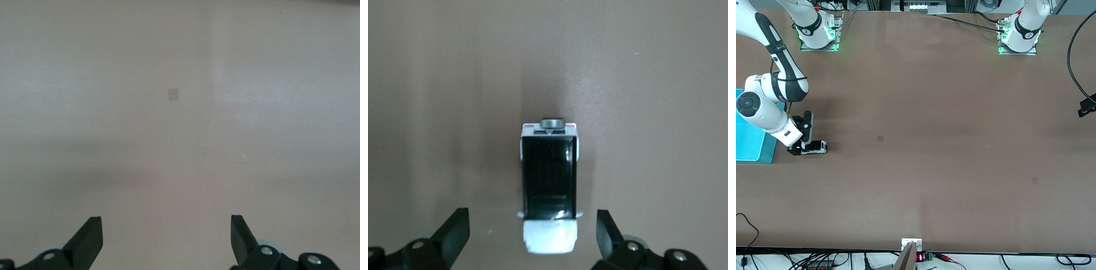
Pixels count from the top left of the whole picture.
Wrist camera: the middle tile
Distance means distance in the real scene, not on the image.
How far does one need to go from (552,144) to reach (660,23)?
0.522 feet

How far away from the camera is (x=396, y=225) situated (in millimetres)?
226

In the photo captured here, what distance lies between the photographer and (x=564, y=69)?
21.0 centimetres

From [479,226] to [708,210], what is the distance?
0.803 ft

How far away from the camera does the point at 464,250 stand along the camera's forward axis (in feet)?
0.76

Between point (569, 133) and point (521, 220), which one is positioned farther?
point (521, 220)

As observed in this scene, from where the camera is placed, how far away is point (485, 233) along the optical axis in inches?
9.03

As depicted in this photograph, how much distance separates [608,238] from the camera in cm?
11.9

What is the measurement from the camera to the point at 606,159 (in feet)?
0.73

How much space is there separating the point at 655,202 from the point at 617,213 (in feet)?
0.14

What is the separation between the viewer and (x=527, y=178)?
0.570 feet

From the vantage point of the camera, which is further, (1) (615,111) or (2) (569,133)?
(1) (615,111)

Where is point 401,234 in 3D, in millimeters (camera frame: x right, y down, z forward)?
(-156, 105, 228)

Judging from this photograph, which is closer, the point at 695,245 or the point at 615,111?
the point at 615,111

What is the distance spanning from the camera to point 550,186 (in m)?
0.17

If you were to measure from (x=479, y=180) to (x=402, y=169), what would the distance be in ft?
0.25

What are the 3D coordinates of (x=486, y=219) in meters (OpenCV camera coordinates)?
(-0.065, 0.088, 0.227)

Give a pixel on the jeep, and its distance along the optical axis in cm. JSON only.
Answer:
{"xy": [549, 191], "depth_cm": 17.6}
